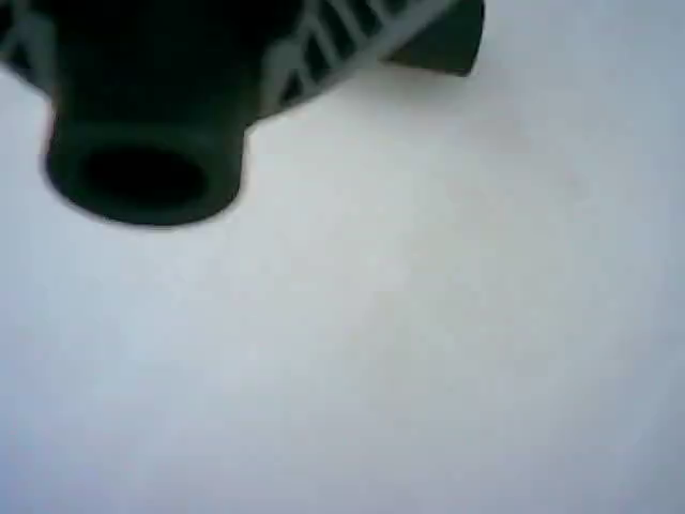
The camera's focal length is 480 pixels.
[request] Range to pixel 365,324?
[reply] around 25.7 cm
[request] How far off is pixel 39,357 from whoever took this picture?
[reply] around 25.2 cm
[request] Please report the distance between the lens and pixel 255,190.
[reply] around 24.1 cm
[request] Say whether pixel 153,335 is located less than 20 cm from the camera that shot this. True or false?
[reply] false
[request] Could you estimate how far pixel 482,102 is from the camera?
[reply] around 23.9 cm
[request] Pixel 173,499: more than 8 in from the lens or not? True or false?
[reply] true
